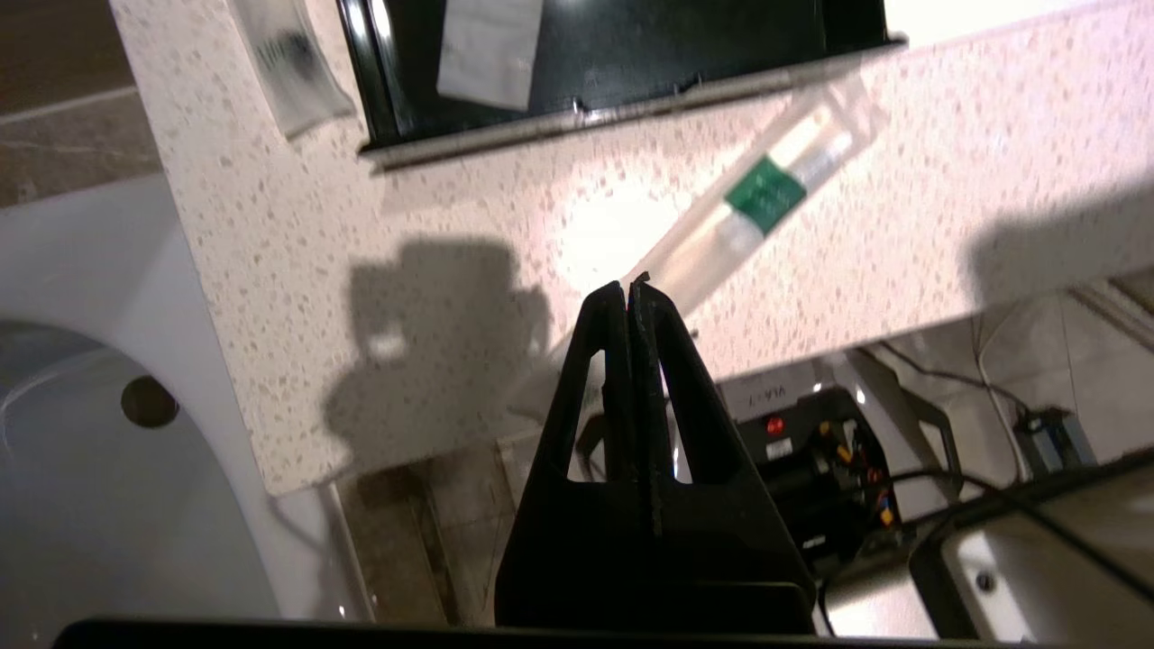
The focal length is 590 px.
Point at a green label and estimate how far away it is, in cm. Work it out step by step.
Pixel: (767, 192)
Edge pixels: (746, 216), (786, 174)
Size in the image = sqrt((786 - 746)**2 + (216 - 174)**2) = 58 px
Actual size ~ 2.6 cm
Distance from the camera = focal length * actual size / size in the image = 590 * 2.6 / 58 = 26.4 cm
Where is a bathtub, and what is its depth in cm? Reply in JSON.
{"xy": [150, 533], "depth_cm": 91.5}
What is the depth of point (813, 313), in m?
0.281
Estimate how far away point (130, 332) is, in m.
0.484
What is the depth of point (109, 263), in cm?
48.0
